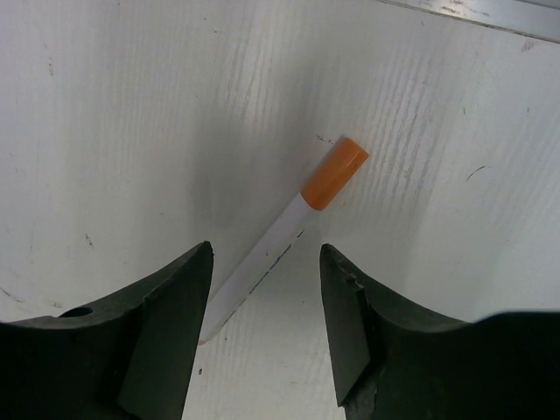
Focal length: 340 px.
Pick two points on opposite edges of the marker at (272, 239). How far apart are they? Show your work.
Real size: about 1.3 cm
Edges: (265, 233), (287, 251)
Apparent size = sqrt((287 - 265)^2 + (251 - 233)^2) = 28 px
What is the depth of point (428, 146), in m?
0.141
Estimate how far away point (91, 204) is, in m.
0.158
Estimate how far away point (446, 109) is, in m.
0.136
